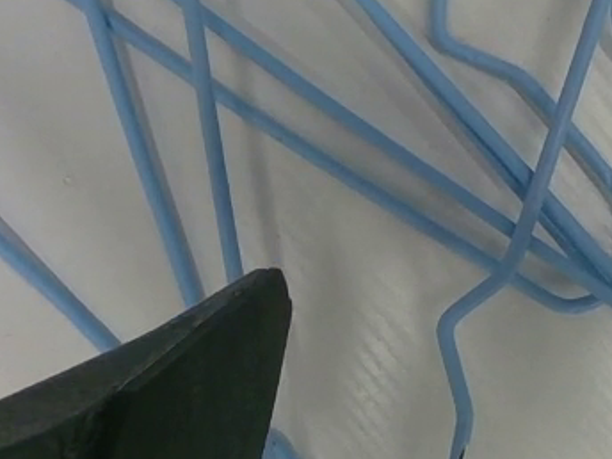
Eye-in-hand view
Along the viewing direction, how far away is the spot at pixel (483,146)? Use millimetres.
Close to 184 mm.

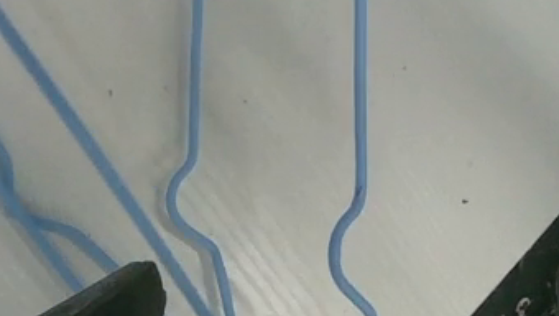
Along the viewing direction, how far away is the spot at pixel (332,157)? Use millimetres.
Close to 304 mm.

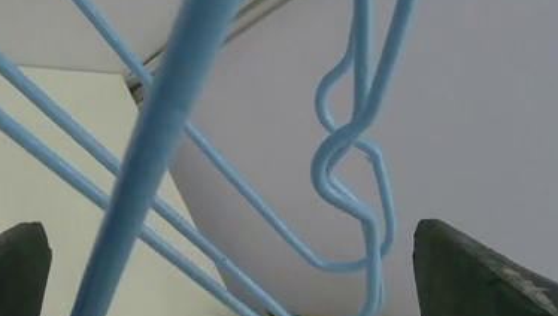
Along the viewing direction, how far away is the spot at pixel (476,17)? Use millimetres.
Close to 761 mm.

